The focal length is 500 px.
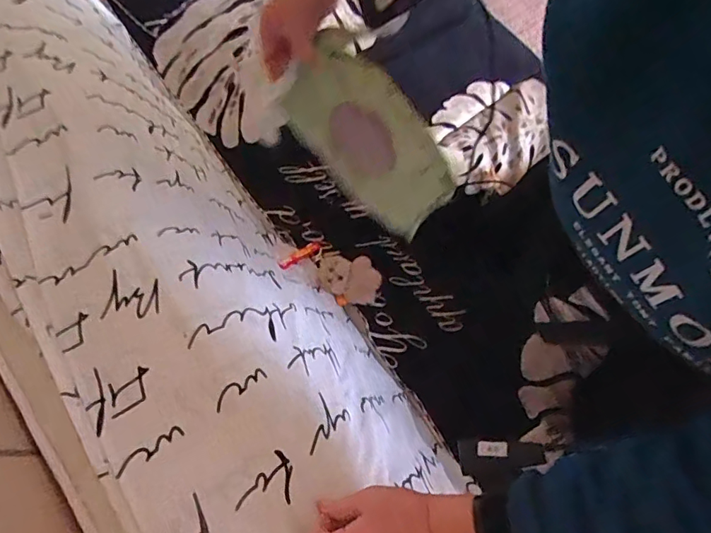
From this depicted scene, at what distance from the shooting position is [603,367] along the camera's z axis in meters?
0.844

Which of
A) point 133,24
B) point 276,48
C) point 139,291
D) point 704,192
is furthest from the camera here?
point 133,24

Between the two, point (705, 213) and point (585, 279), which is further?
point (585, 279)

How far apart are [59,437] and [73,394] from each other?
1.63 inches

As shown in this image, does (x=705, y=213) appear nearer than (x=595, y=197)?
Yes

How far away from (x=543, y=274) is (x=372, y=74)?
1.645 feet

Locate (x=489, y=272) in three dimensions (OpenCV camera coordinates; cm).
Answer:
(24.2, 1.1, 89.4)

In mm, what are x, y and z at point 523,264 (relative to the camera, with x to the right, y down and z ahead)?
(301, -3, 888)

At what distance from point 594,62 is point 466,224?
2.147 ft

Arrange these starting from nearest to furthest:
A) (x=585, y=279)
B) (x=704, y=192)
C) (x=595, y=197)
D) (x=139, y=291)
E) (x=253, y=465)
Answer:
(x=704, y=192), (x=595, y=197), (x=253, y=465), (x=139, y=291), (x=585, y=279)

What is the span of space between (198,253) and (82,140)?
0.690ft

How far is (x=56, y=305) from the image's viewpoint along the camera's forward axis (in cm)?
51.3

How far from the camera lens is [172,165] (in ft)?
2.444

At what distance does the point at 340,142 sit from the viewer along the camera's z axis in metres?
0.621

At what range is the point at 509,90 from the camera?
41.33 inches

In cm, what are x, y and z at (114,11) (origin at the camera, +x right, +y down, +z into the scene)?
(-57.5, -60.7, 118.0)

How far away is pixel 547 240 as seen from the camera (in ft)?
2.906

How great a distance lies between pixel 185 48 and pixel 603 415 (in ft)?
3.664

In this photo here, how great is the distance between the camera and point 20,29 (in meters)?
0.688

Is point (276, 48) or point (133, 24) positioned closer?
point (276, 48)

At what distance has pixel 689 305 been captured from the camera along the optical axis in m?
0.287

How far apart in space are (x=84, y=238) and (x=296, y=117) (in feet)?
0.916

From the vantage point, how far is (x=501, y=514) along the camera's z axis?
1.209 feet
